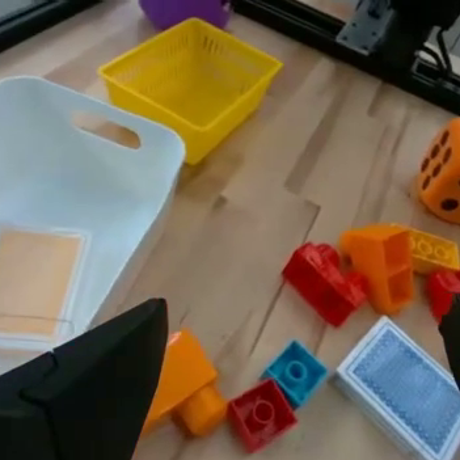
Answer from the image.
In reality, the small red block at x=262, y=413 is 4 cm wide.
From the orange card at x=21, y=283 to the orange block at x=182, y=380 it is 12 cm.
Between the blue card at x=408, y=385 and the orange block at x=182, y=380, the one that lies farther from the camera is the blue card.
